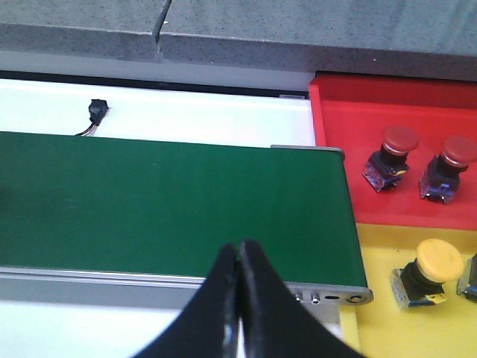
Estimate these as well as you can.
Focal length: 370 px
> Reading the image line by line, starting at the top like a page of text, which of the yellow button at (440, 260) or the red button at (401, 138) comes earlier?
the red button
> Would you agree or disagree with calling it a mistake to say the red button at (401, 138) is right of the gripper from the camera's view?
disagree
